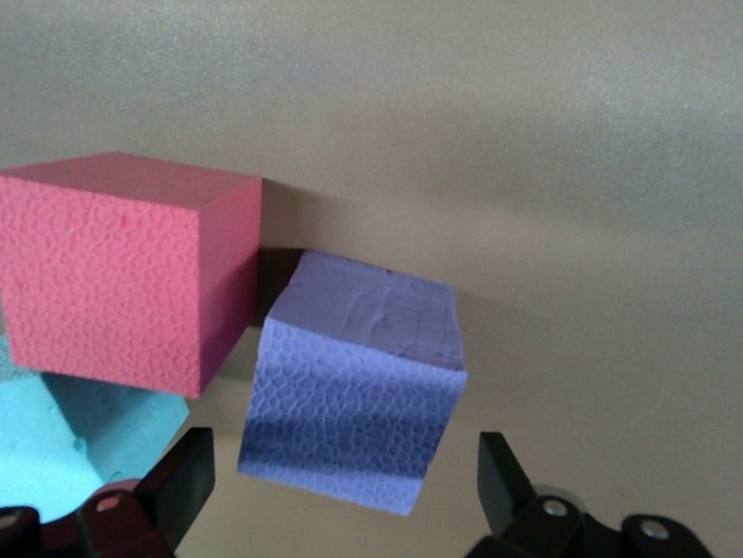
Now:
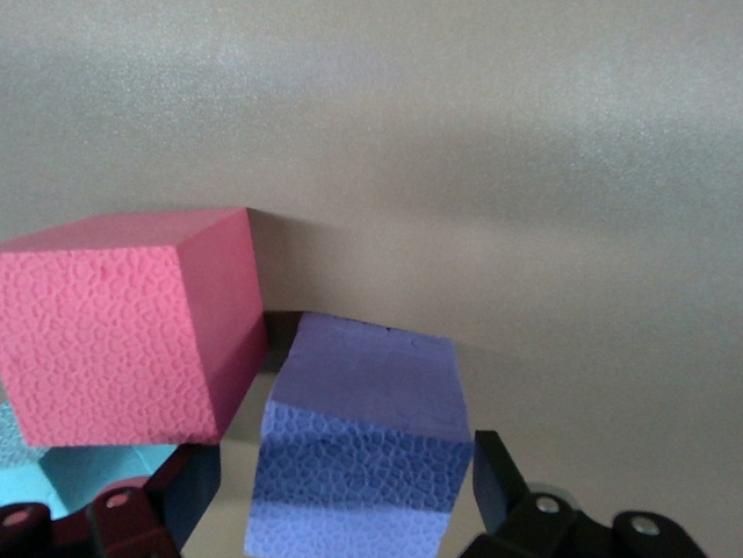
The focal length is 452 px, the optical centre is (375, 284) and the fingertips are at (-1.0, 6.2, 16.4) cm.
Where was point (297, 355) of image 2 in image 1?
[297, 283]
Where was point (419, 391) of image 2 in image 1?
[416, 325]
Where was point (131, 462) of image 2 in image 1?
[130, 390]
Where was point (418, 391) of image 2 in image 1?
[415, 325]
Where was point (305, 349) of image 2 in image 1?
[305, 279]
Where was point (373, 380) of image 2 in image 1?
[371, 312]
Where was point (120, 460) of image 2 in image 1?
[117, 389]
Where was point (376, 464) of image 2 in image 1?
[370, 388]
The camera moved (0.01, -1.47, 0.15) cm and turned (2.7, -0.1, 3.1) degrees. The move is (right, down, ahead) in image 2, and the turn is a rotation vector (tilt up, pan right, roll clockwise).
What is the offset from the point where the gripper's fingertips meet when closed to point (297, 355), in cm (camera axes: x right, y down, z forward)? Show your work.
Same point in image 1: (297, 283)
Lens distortion: small
Without the rotation = (297, 283) rotated by (-2.7, 0.1, -3.1) degrees = (298, 309)
Parallax in y = 309 - 355 = -46 px
Pixels from centre = 309 - 284 = 25 px
Depth = (focal length * move down - pixels from centre * move ahead) / parallax = (452 * (-1.47) - 25 * 0.15) / (-46) = (-664.44 - 3.75) / (-46) = -668.19 / (-46) = 14.5 cm
Right of the camera = (x - centre x) * depth / focal length = (297 - 375) * 14.5 / 452 = -2.5 cm
Down from the camera = (y - centre y) * depth / focal length = (355 - 284) * 14.5 / 452 = 2.3 cm
Offset = (right, down, depth) - fingertips = (-2.5, 2.3, 14.5) - (-1.0, 6.2, 16.4) = (-1.5, -3.9, -1.9) cm
If I closed now, would that point be between the fingertips? no
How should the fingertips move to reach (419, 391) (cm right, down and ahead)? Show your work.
Same point in image 1: (416, 325)
Lens distortion: small
Without the rotation = (416, 325) rotated by (-2.7, 0.1, -3.1) degrees = (420, 344)
Parallax in y = 344 - 391 = -47 px
Pixels from centre = 344 - 284 = 60 px
Depth = (focal length * move down - pixels from centre * move ahead) / parallax = (452 * (-1.47) - 60 * 0.15) / (-47) = (-664.44 - 9) / (-47) = -673.44 / (-47) = 14.3 cm
Right of the camera = (x - centre x) * depth / focal length = (419 - 375) * 14.3 / 452 = 1.4 cm
Down from the camera = (y - centre y) * depth / focal length = (391 - 284) * 14.3 / 452 = 3.4 cm
Offset = (right, down, depth) - fingertips = (1.4, 3.4, 14.3) - (-1.0, 6.2, 16.4) = (2.4, -2.8, -2.1) cm
If I closed now, would that point be between the fingertips? no
